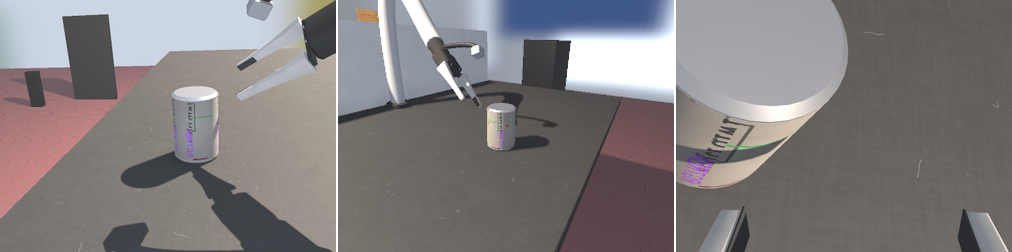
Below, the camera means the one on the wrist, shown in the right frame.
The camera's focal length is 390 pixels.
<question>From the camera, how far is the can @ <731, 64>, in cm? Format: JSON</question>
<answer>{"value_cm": 12.7}</answer>
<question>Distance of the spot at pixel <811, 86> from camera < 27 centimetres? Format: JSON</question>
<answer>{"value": true}</answer>
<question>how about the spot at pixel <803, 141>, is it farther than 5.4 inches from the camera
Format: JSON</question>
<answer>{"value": true}</answer>
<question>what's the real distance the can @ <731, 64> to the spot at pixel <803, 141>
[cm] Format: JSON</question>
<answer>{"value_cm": 13.1}</answer>
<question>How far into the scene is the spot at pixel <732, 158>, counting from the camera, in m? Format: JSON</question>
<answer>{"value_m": 0.164}</answer>
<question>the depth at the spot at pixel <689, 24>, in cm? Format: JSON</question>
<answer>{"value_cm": 12.5}</answer>
